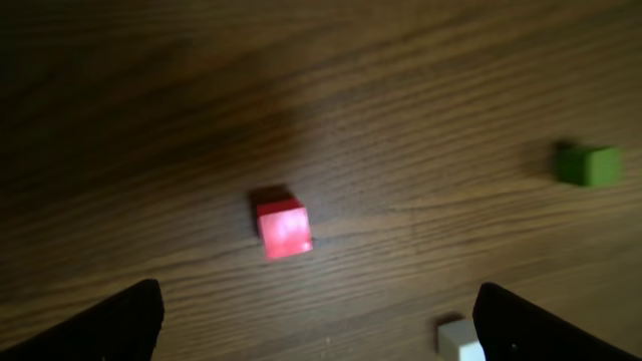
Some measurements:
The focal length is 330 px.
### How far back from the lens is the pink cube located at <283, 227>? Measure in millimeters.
180 millimetres

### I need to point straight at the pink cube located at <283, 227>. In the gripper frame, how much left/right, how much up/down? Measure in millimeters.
22 millimetres left, then 28 millimetres down

